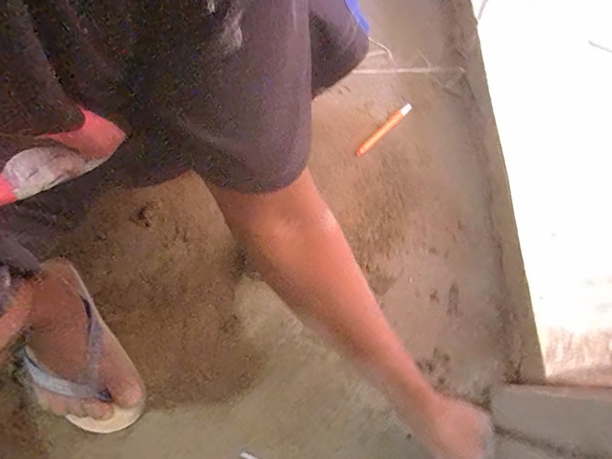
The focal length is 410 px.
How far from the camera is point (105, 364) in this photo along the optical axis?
55.5cm

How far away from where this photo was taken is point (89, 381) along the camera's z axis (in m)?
0.540

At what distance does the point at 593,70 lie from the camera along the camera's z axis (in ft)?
3.377

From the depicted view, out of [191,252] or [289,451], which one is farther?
[191,252]

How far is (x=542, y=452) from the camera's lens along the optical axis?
41.5 centimetres

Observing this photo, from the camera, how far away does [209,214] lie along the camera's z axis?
633mm

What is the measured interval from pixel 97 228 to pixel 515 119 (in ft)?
4.150

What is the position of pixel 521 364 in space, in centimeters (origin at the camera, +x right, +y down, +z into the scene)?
(27.3, 17.1, 51.7)

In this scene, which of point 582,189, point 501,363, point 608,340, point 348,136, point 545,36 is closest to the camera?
point 608,340

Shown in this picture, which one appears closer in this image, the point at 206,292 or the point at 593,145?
the point at 206,292

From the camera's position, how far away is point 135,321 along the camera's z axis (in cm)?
59.4

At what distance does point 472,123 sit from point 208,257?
1.533 feet

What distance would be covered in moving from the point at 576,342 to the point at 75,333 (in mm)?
622

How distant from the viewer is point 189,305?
1.998ft

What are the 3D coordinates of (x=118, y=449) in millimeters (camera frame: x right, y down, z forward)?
(-238, 281, 541)

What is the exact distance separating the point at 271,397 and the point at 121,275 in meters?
0.281

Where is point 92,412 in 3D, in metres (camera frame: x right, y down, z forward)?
(-0.267, 0.229, 0.531)

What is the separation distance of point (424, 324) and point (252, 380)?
0.249 meters

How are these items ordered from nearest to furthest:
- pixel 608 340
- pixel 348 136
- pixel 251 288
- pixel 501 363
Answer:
1. pixel 608 340
2. pixel 501 363
3. pixel 251 288
4. pixel 348 136

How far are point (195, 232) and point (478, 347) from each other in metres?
0.434

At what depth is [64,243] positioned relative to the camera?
2.009 ft

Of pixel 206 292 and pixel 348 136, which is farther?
pixel 348 136

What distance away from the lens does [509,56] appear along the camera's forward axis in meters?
1.238
